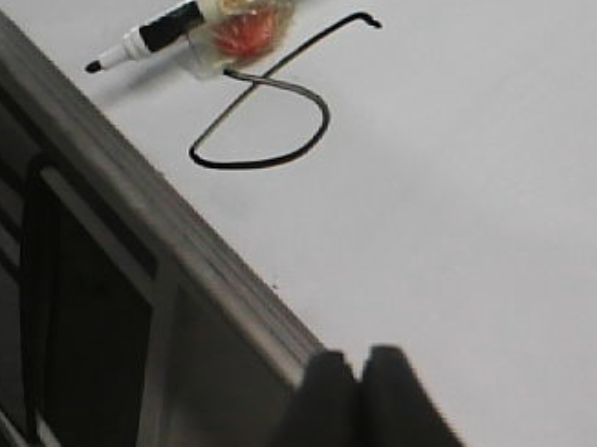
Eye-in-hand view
Measured from the camera, point 326,250 is 34.4 cm away.
Measured from the camera, point 154,374 is 51.3 cm away.
Measured from the camera, point 238,13 is 38.3 cm away.
Measured from the camera, point 480,387 is 30.7 cm away.
Measured from the camera, point 325,119 is 36.5 cm away.
